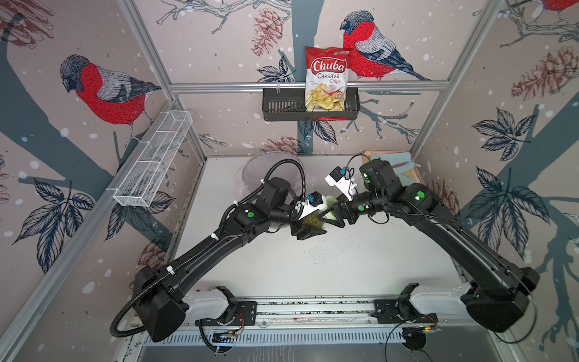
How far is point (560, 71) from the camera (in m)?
0.571
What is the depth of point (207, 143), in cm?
122.6
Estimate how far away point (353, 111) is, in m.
0.961
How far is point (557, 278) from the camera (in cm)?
58.7
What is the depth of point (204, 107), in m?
1.051
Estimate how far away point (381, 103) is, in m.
1.055
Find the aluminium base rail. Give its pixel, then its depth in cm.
(332, 313), 75.4 cm
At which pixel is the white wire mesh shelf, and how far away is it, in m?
(172, 128), 0.929 m
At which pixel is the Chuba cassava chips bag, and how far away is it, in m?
(327, 69), 0.860 m
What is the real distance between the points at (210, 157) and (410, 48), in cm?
110.6
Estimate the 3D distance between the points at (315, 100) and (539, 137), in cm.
70.5
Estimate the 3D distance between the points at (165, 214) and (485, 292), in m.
1.066
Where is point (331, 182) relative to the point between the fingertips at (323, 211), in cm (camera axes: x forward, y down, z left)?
-5.8, -8.8, -1.6
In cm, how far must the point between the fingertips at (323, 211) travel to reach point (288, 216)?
11.5
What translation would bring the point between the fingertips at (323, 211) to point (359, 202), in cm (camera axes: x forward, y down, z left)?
-9.0, -3.8, -8.1
